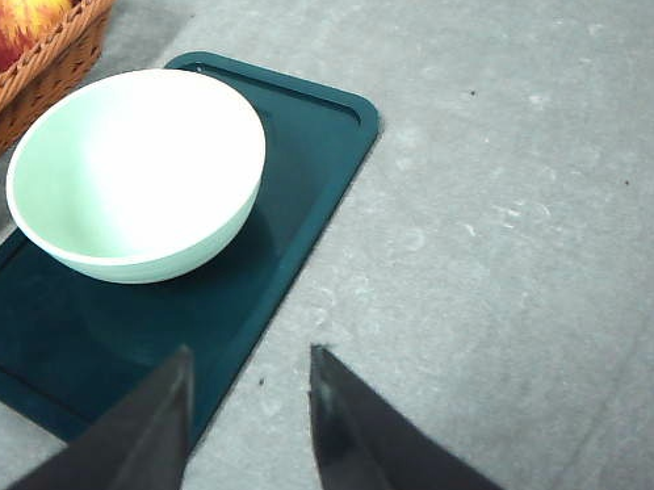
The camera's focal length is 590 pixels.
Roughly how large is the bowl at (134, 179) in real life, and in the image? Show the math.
True size ≈ 13.1 cm
Edges: (16, 147), (254, 199)
Size in the image = √((254 − 16)² + (199 − 147)²) = 244 px
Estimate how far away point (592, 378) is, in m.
0.280
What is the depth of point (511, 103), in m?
0.387
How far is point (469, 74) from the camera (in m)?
0.407
